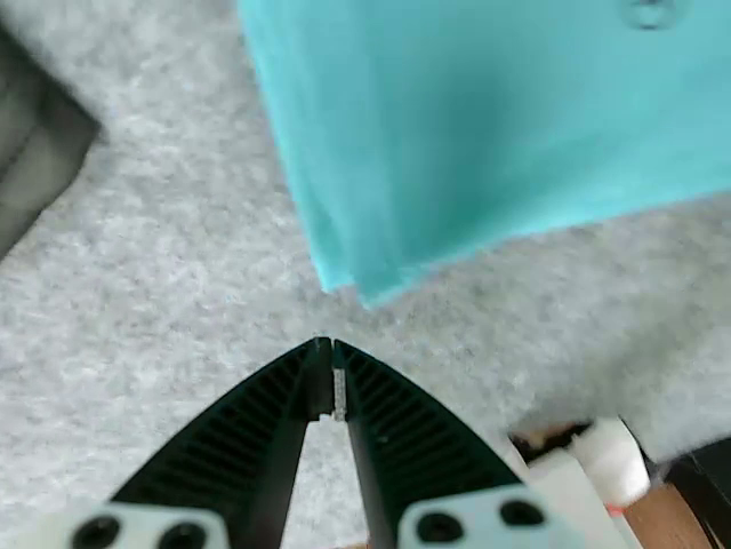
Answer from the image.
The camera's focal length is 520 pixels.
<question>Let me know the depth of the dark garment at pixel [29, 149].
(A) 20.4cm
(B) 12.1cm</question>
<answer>B</answer>
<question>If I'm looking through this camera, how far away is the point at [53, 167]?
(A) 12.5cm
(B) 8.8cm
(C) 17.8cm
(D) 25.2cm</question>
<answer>A</answer>
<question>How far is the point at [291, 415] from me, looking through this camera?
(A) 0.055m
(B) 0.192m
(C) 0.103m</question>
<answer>C</answer>
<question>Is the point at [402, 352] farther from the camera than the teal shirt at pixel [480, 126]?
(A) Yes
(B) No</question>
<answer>A</answer>
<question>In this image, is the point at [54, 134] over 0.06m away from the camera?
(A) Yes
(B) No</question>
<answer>A</answer>
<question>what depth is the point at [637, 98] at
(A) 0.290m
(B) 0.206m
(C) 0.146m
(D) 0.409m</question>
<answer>C</answer>
